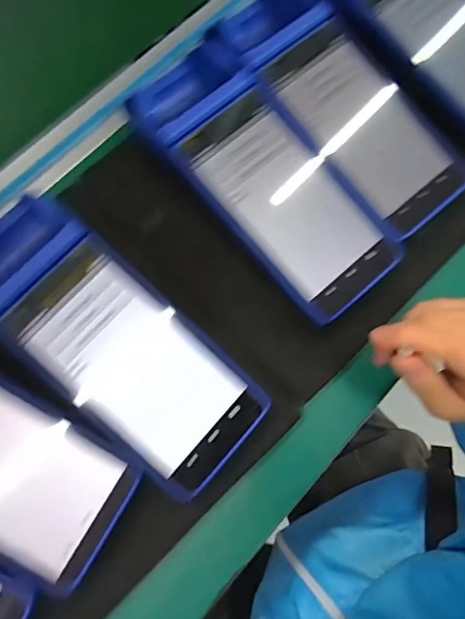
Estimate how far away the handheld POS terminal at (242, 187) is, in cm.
31.0
